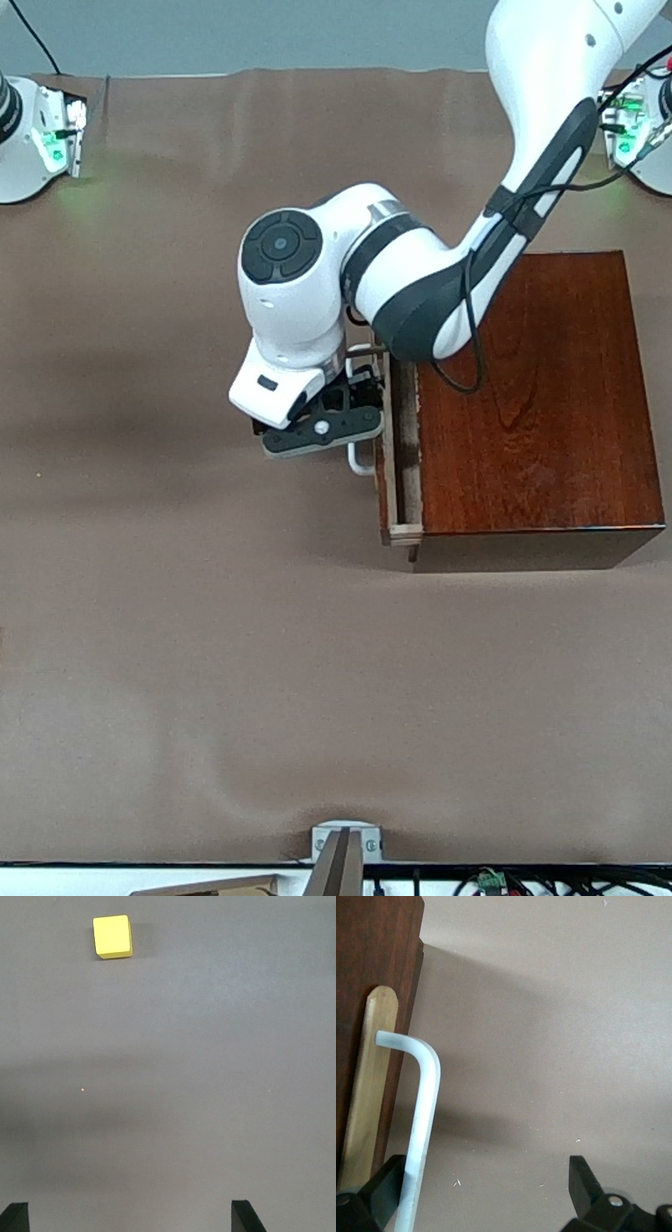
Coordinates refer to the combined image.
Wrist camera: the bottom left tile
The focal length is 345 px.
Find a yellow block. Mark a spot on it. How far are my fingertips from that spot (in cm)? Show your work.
Where the fingertips would meet: at (130, 1207), depth ~ 16.4 cm
Yellow block: at (113, 935), depth ~ 48.7 cm
Ahead = object depth - fingertip depth = 48.7 - 16.4 = 32.3 cm
Right of the fingertips ~ -4.6 cm
Down from the fingertips ~ -26.8 cm
Distance = sqrt(ahead**2 + right**2 + down**2) = sqrt(32.3**2 + (-4.6)**2 + (-26.8)**2) = 42.2 cm
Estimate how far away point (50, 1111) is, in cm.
59.3
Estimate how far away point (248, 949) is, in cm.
53.1
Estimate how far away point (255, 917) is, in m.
0.522
